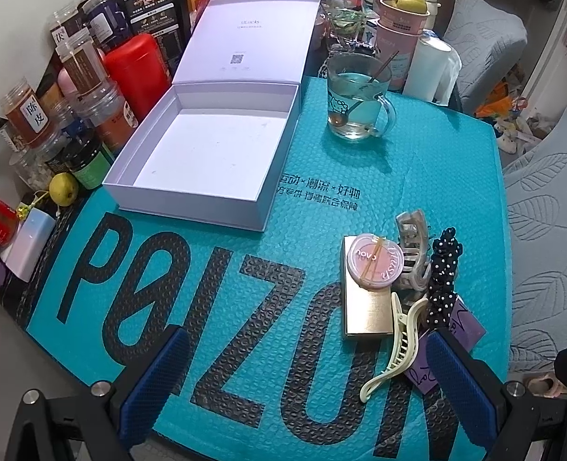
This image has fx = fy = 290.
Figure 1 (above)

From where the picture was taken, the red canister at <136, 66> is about 0.365 meters away.
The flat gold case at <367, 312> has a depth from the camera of 0.240 meters.
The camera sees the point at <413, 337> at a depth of 0.229 meters.
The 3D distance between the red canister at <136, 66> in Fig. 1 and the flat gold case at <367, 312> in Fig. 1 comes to 0.482 meters.
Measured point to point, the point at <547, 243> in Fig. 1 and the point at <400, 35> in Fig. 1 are 0.400 meters apart.
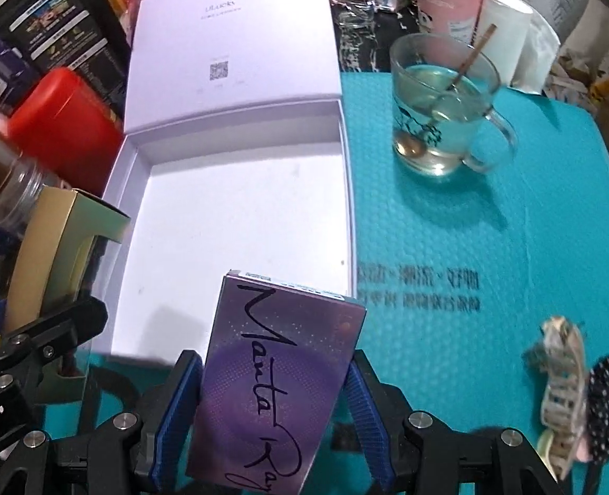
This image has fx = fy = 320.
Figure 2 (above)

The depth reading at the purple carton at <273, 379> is 0.100 meters.
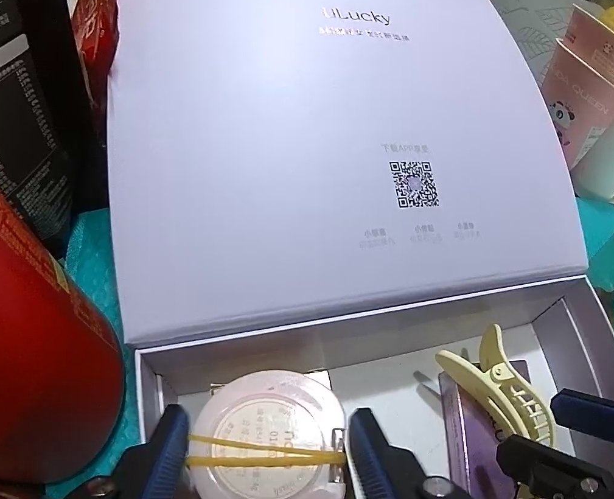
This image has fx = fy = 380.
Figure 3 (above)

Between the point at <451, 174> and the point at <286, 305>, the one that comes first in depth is the point at <286, 305>.
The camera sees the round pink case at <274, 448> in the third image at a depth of 0.099 meters.
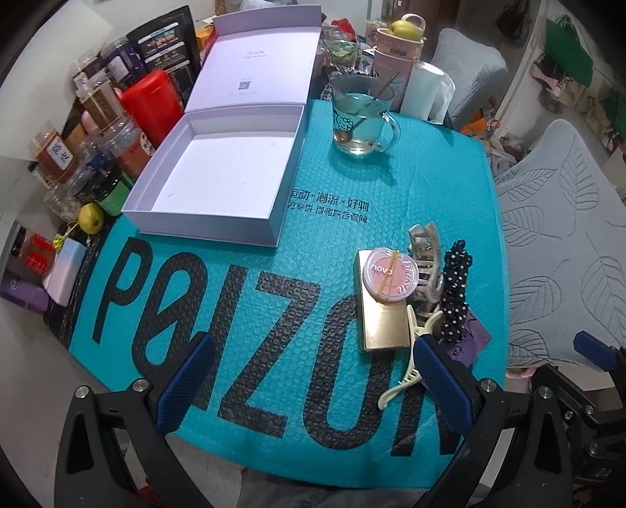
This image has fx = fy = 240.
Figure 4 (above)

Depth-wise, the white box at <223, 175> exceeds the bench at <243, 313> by 0.074 meters.
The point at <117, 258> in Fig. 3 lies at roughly 0.112 meters from the camera.
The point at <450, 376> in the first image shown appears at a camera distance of 0.078 meters.
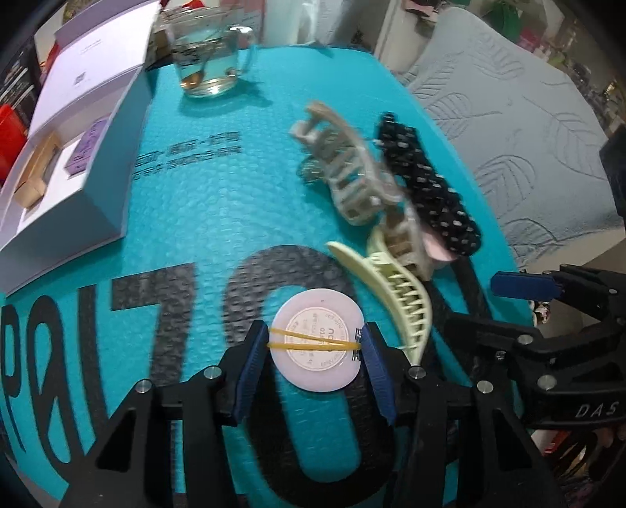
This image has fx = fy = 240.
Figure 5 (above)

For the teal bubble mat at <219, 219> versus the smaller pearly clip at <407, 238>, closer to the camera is the smaller pearly clip.
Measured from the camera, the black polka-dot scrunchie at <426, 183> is 0.119 meters away.
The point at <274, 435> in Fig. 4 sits 0.197 meters from the camera.
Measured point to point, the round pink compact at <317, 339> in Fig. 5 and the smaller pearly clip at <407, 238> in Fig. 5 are 0.075 meters apart.
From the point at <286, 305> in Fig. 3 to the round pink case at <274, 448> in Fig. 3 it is 0.046 meters.
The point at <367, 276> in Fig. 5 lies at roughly 0.134 meters from the camera.
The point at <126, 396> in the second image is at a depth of 0.233 meters.
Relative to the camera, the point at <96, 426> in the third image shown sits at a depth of 0.123 meters.
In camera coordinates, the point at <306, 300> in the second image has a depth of 0.102 meters.
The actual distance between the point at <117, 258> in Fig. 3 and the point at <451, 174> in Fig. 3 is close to 0.131 meters.
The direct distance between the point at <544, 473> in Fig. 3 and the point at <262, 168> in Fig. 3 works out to 0.149 meters.
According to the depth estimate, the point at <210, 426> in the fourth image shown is 0.198 meters from the camera.
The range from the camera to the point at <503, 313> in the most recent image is 0.146 meters.
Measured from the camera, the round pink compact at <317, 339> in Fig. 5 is 0.114 meters away.
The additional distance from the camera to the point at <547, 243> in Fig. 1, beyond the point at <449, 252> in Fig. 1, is 0.049 meters.
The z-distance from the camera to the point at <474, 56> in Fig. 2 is 0.202 meters.
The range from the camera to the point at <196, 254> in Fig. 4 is 0.278 meters.
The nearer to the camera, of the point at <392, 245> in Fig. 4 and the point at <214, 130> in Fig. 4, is the point at <392, 245> in Fig. 4.
